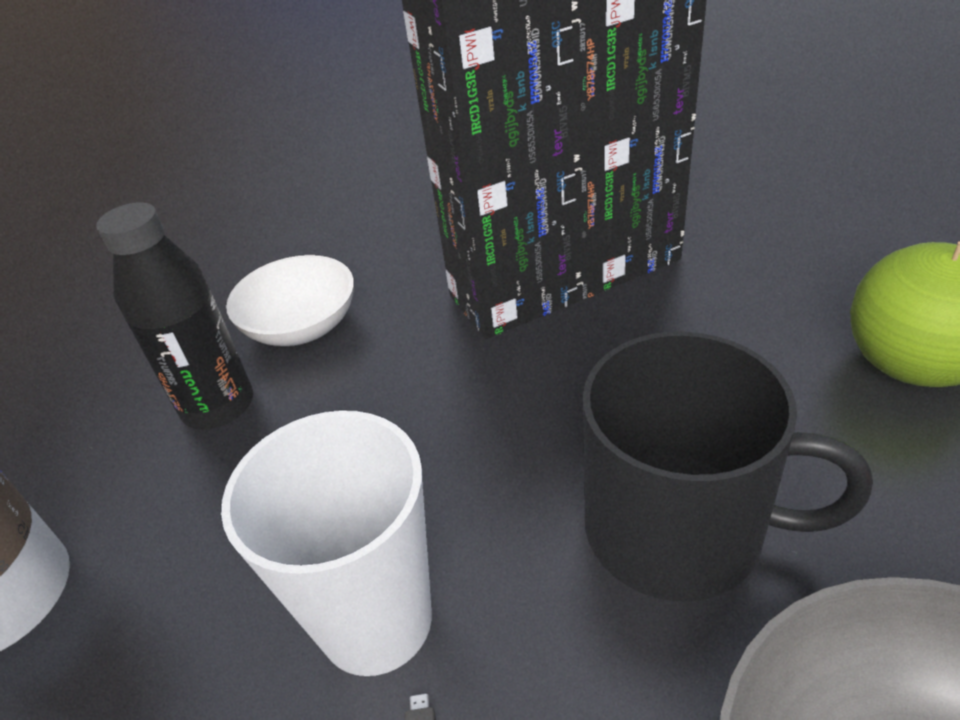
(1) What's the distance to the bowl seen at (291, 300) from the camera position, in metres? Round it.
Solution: 0.55
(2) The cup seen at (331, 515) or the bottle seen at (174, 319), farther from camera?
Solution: bottle
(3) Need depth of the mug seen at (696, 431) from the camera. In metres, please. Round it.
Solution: 0.39
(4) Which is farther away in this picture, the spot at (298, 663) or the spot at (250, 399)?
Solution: spot at (250, 399)
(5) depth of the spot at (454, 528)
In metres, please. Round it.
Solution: 0.39
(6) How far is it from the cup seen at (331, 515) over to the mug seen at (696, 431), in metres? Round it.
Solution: 0.19
